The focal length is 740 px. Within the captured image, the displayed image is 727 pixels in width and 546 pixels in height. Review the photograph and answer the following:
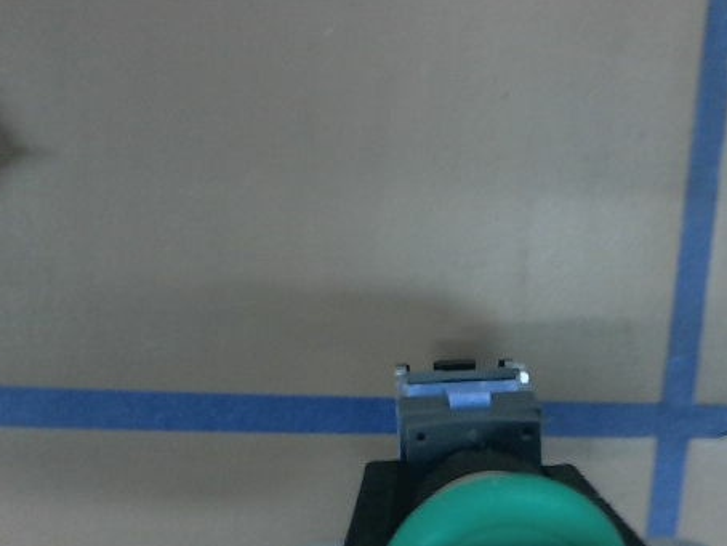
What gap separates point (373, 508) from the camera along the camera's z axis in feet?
0.438

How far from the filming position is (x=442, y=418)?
0.146 meters

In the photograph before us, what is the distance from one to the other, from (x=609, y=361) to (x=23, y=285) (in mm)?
153

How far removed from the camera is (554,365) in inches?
7.97

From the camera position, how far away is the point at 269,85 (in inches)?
7.33

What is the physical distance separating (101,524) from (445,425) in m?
0.101

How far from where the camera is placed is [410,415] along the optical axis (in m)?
0.148

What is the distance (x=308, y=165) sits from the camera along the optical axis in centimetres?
18.9

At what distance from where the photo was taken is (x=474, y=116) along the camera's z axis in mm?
192

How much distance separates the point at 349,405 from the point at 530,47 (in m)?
0.106

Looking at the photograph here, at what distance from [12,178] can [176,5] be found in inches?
2.26

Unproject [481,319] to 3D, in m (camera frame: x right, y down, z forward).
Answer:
(0.032, 0.012, 0.199)

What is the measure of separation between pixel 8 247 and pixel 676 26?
0.181 m

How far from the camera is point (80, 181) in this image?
18.4 centimetres

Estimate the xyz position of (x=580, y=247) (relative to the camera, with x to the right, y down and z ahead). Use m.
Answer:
(0.059, -0.007, 0.199)

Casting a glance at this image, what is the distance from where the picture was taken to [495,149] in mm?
194

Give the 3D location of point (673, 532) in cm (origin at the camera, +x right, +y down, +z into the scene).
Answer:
(8.9, 7.5, 21.2)

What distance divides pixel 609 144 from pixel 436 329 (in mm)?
69
